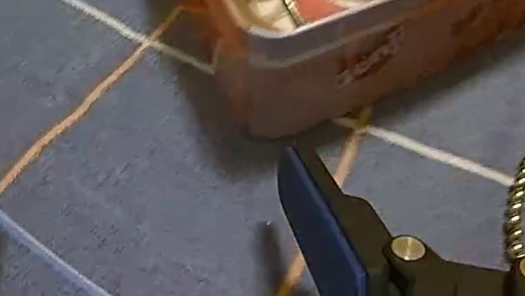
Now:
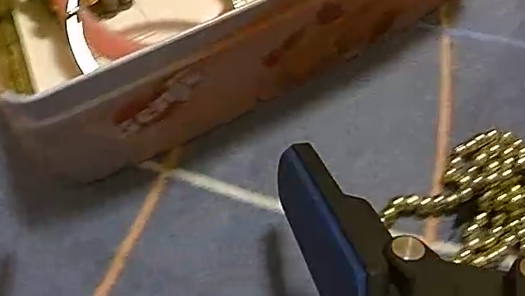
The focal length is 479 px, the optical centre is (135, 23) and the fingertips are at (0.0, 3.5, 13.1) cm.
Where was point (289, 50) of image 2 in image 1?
[470, 23]
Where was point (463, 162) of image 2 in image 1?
out of view
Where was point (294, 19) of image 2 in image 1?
out of view
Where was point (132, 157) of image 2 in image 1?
[331, 111]
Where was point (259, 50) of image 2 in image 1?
[449, 18]
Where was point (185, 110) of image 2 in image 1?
[387, 68]
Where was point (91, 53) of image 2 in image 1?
[298, 8]
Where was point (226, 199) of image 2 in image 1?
[417, 156]
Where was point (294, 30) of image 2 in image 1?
[474, 5]
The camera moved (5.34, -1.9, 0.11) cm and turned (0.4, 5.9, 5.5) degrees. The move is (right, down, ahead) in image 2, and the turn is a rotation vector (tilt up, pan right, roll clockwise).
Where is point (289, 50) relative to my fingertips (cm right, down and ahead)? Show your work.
Match in image 1: (470, 23)
Lens distortion: too large to triangulate
Depth by eye ~ 15.1 cm
Right of the camera ~ 5.0 cm
Down from the camera ~ 0.9 cm
From the fingertips = (right, down, depth) - fingertips = (5.0, 0.9, 15.1) - (0.0, 3.5, 13.1) = (5.0, -2.6, 2.0) cm
Between the fingers? no
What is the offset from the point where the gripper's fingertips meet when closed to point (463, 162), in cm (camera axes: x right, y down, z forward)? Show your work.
Match in image 1: out of view, so can't triangulate
Depth by eye ~ 12.5 cm
Right of the camera ~ 10.8 cm
Down from the camera ~ 4.5 cm
From the fingertips = (right, down, depth) - fingertips = (10.8, 4.5, 12.5) - (0.0, 3.5, 13.1) = (10.8, 1.0, -0.6) cm
Between the fingers? no
